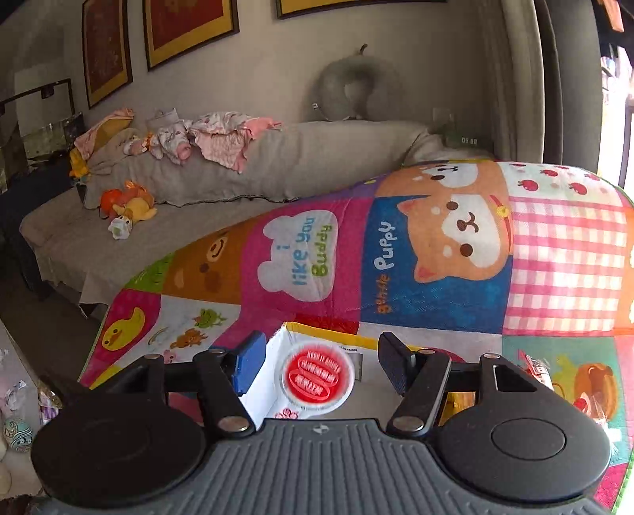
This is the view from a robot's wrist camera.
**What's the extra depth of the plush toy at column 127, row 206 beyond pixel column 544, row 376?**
92.0 centimetres

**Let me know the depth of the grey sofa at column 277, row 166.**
103.9 centimetres

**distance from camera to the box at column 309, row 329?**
31.1 centimetres

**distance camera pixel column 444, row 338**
35.5 centimetres

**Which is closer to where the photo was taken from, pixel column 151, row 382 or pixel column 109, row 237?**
pixel column 151, row 382

